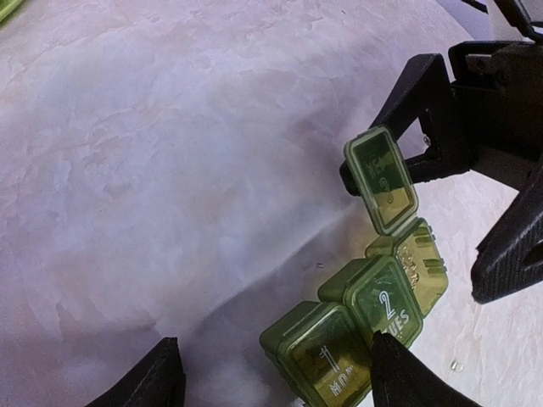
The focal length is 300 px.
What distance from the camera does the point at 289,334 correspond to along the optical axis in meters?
0.090

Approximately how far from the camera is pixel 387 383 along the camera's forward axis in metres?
0.078

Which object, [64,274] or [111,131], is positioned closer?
[64,274]

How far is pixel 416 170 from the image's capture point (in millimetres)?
134

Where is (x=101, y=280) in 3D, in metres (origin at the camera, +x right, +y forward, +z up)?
(-0.064, 0.098, -0.029)

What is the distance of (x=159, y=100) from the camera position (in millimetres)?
132

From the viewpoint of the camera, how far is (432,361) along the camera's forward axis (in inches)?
4.98

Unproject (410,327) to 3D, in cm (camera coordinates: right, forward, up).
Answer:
(5.5, 10.5, -5.0)

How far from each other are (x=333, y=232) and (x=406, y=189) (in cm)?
3.9

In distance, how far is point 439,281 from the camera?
0.119m

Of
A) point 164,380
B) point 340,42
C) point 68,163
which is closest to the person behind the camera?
point 164,380

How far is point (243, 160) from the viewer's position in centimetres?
13.4

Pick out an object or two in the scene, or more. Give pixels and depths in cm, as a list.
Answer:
- marbled table (170, 170): 12.2 cm
- dark green pill box (373, 315): 9.8 cm

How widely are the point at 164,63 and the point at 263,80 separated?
5.5cm

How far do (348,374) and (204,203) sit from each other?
86 mm

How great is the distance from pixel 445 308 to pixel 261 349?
10.5 cm

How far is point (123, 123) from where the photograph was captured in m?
0.122

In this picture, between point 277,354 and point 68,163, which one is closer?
point 277,354
